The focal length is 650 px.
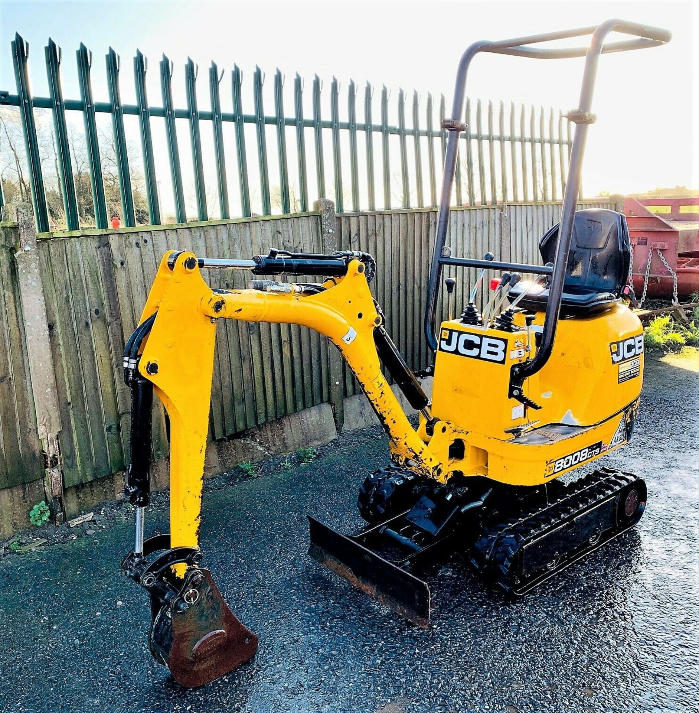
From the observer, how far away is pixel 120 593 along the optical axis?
3.93 m

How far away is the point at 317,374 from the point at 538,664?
11.4 feet

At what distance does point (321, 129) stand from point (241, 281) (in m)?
1.63

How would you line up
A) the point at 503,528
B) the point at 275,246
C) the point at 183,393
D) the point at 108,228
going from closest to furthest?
the point at 183,393, the point at 503,528, the point at 108,228, the point at 275,246

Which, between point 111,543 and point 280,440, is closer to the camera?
point 111,543

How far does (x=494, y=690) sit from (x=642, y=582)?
1.41 meters

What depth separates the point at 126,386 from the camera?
4898 mm

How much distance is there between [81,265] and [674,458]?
5160 millimetres

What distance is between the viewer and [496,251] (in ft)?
26.0

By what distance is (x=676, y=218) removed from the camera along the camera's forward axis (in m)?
13.7

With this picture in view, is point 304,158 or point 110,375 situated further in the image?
point 304,158

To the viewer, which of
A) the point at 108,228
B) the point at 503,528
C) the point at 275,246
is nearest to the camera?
the point at 503,528

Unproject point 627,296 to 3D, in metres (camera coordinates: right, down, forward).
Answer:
(2.07, -0.45, 4.86)

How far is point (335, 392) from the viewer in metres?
6.39

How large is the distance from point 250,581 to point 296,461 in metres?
1.90

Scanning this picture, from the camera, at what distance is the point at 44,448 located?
454 centimetres

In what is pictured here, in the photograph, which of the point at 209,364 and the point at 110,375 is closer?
the point at 209,364

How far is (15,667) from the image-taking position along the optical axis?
131 inches

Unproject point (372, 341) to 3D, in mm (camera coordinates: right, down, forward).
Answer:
(139, -91, 3879)

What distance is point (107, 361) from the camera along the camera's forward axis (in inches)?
190

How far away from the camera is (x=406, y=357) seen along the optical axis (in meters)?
6.98

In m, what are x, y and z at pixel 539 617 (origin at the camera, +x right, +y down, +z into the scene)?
(1.07, 1.47, 3.69)

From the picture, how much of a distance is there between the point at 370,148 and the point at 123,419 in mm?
3466
